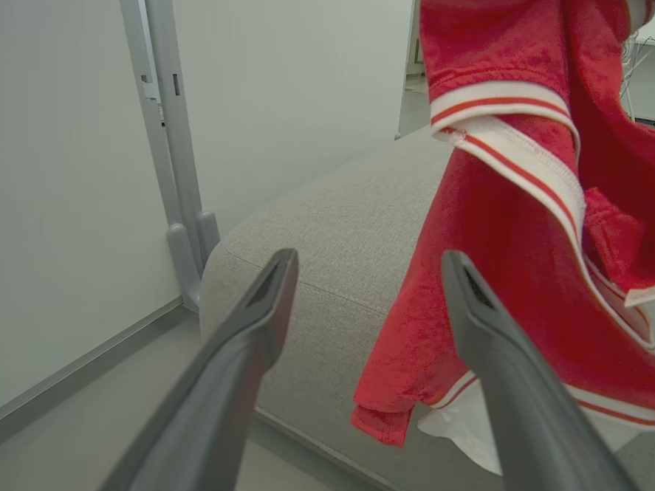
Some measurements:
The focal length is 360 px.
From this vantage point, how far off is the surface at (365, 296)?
14.7in
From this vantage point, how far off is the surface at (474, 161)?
7.3in
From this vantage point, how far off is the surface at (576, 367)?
8.0in
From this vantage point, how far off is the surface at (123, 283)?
26.1in
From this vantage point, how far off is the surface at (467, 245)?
8.0in
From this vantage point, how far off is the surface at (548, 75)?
6.2in
